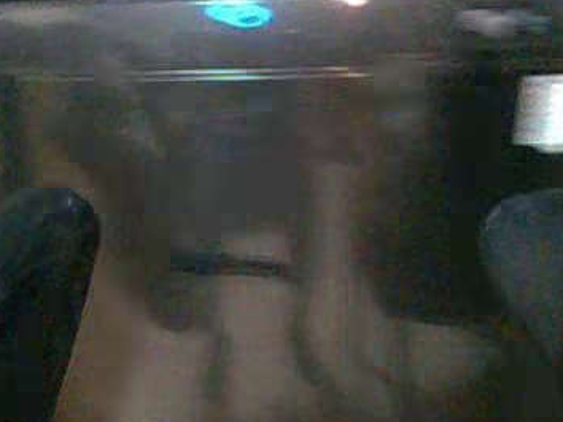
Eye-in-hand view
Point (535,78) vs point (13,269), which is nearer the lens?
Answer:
point (13,269)
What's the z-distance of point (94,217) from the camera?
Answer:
100 millimetres
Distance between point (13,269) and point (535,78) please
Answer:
375 millimetres
